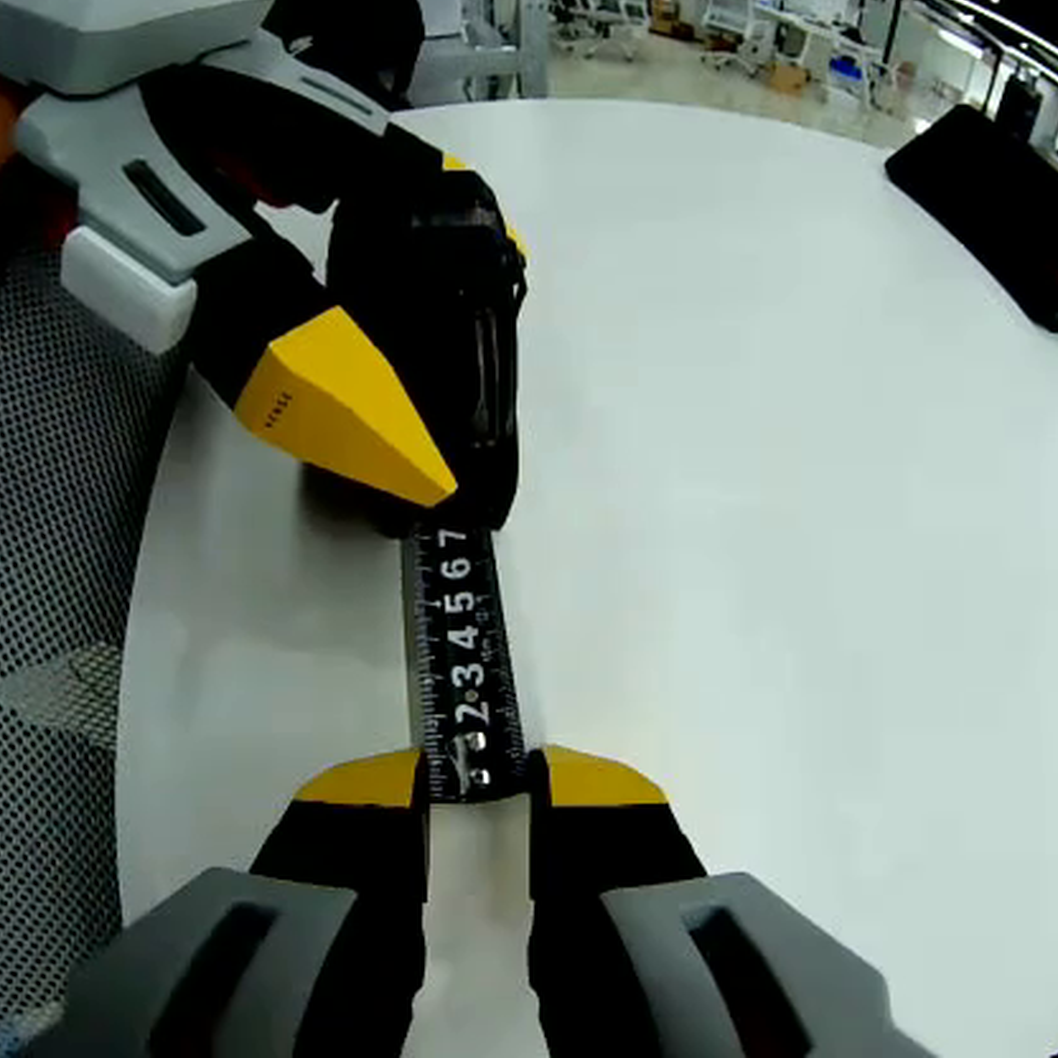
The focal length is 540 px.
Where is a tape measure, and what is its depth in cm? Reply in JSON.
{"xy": [471, 741], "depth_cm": 11.0}
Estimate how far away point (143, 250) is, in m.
0.085
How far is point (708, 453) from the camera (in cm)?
17.7
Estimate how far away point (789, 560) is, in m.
0.154
